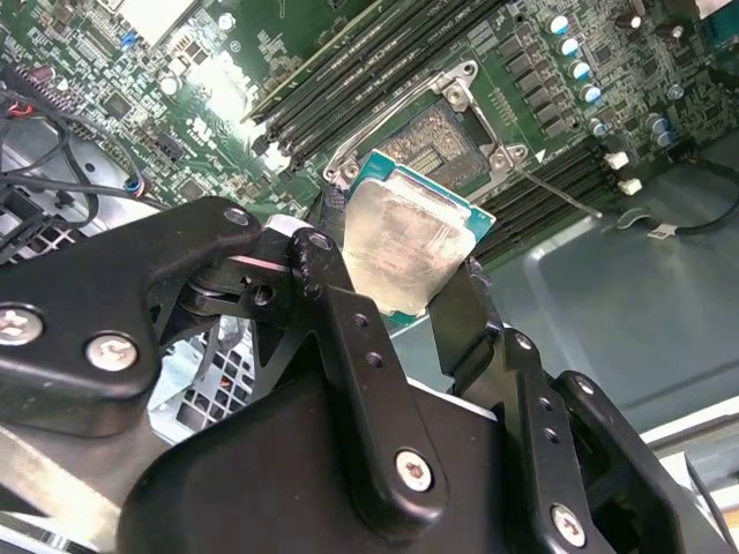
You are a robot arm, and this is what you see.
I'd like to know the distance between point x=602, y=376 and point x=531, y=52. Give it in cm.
approx. 16.3 centimetres
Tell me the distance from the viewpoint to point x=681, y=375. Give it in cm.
approx. 18.7 centimetres
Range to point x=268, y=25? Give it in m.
approx. 0.226 metres
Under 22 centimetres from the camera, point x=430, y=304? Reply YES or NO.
YES
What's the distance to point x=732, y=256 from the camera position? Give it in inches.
approx. 8.2 inches
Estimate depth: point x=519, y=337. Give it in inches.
approx. 4.8 inches
